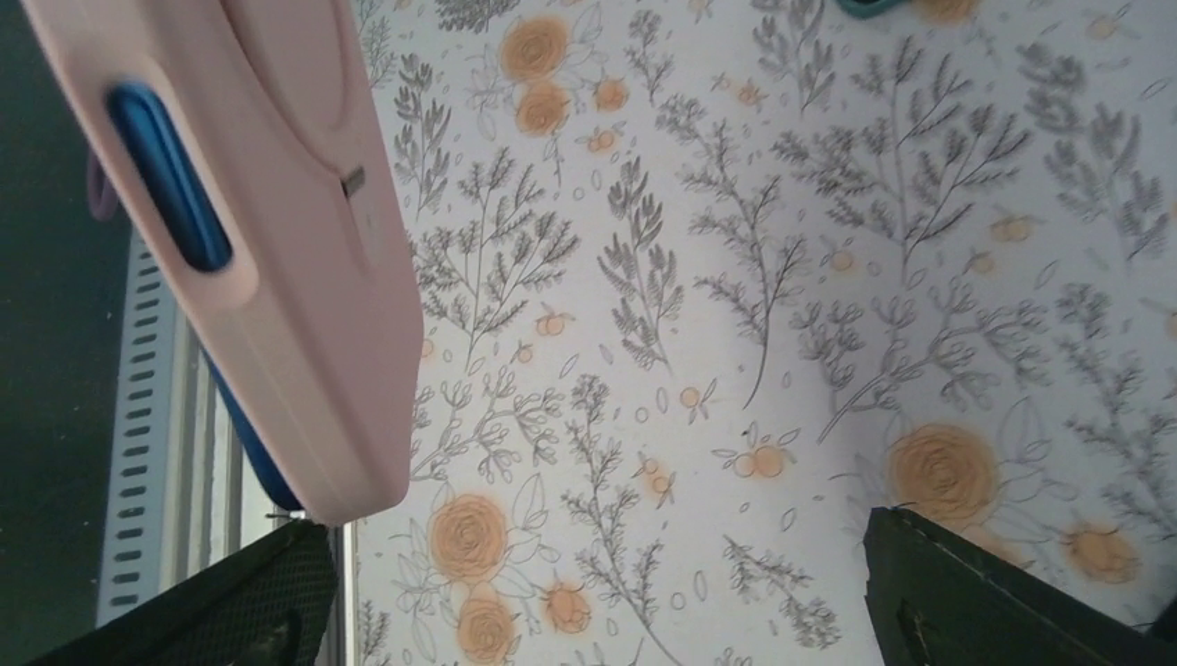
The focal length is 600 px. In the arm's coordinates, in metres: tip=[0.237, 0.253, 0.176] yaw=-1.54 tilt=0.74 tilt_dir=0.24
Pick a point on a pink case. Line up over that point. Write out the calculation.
Pink case: pixel (304, 315)
Going straight down, the gripper lands at: (687, 524)
Error right in the picture ≈ -0.027 m
Error up in the picture ≈ 0.029 m
Picture right, in the arm's axes = (cos(yaw), sin(yaw)) = (cos(-1.54), sin(-1.54)) = (0.031, -1.000)
Picture up, in the arm's axes = (-sin(yaw), cos(yaw)) = (1.000, 0.031)
Move = error right * picture right + error up * picture up = -0.027 * (0.031, -1.000) + 0.029 * (1.000, 0.031) = (0.028, 0.028) m
New position = tip + move = (0.237, 0.253) + (0.028, 0.028) = (0.265, 0.281) m
Distance to move = sqrt(0.028^2 + 0.028^2) = 0.040 m
Already lined up (within 0.02 m)? 0.040 >= 0.02, so no
